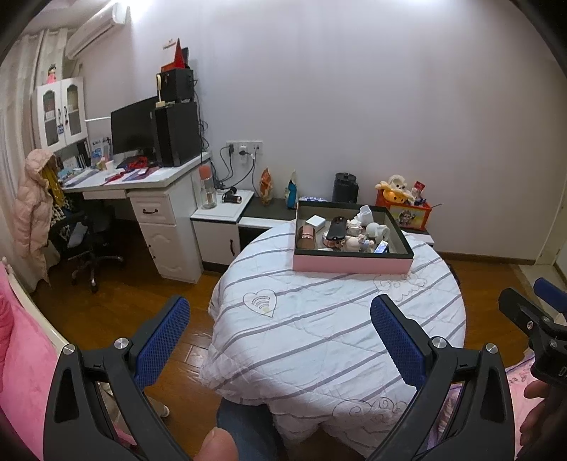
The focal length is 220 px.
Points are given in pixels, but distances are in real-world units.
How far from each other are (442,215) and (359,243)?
1360 millimetres

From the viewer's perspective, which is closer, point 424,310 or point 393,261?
point 424,310

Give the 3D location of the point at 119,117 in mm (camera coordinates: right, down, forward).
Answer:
(-1190, -865, 1141)

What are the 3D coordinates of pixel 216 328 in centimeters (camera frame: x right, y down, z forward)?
(-12.3, 18.9, 39.4)

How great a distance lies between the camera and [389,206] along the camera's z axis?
3.755 feet

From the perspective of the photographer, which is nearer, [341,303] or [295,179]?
[341,303]

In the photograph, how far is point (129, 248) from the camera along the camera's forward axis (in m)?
1.650

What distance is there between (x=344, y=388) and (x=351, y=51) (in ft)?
4.828

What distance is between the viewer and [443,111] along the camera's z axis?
0.938m

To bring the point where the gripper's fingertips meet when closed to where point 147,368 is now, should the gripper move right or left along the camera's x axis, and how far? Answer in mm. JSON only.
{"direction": "left", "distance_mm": 51}

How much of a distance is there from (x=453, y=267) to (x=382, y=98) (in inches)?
58.12

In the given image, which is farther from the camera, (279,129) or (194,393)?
(279,129)

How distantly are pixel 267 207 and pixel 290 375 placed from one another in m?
1.159

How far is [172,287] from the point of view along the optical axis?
133.7 centimetres

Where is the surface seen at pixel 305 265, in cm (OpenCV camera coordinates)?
(5.9, 6.9, 47.0)

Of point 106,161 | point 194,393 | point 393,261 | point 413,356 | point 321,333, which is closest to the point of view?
point 413,356

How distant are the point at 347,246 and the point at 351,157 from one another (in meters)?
0.968

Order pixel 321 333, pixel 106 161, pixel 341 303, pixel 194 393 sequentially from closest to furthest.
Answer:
pixel 321 333
pixel 341 303
pixel 194 393
pixel 106 161

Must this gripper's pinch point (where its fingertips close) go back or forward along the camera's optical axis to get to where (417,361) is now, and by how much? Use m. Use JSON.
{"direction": "back", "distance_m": 0.072}

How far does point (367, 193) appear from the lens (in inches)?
53.97

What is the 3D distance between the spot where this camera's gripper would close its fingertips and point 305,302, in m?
0.299

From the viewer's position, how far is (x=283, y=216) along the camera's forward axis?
128.8 centimetres

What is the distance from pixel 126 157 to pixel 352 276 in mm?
1875

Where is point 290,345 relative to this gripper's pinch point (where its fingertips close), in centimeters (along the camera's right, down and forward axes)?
(2.0, 15.2, 19.9)

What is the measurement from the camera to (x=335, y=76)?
1001mm

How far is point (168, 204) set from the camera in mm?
1022

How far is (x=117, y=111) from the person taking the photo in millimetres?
1117
